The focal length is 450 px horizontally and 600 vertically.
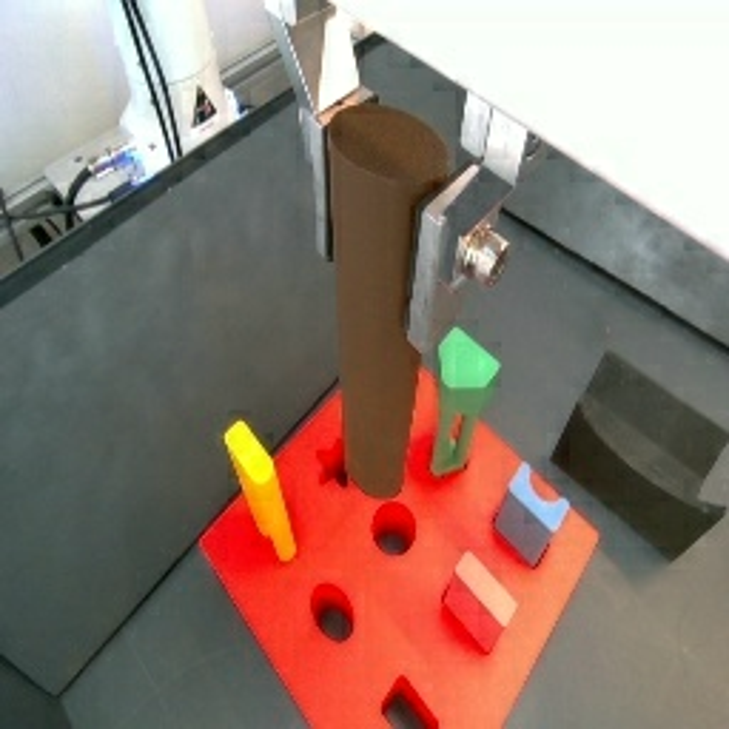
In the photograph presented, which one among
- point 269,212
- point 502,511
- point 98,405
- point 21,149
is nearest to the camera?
point 502,511

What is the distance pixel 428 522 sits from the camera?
363 mm

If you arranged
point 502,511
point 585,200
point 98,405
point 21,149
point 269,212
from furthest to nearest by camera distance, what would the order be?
point 21,149 → point 585,200 → point 269,212 → point 98,405 → point 502,511

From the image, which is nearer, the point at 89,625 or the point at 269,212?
the point at 89,625

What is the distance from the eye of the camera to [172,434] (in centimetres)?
39.6

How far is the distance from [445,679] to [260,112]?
0.456 meters

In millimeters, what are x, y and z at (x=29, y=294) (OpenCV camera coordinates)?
(-249, -42, 338)

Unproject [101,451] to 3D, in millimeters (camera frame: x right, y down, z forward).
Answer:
(-210, 52, 365)

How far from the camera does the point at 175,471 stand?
397 mm

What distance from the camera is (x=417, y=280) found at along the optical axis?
5.07 inches

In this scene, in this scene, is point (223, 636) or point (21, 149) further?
point (21, 149)

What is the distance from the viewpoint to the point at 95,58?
2.509 ft

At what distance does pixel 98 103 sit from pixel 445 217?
0.900 metres

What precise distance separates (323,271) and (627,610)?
0.367m

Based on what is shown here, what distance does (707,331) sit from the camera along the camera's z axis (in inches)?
19.77

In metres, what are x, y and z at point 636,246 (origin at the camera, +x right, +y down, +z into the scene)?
(0.342, -0.111, 0.538)

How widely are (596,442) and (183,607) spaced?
0.377m

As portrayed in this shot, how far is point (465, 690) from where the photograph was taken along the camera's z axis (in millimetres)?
305

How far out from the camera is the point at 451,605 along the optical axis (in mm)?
323

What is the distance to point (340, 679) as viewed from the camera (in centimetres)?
31.0

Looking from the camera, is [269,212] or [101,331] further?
[269,212]

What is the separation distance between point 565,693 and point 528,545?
99mm

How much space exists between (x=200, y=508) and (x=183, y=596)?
2.28 inches
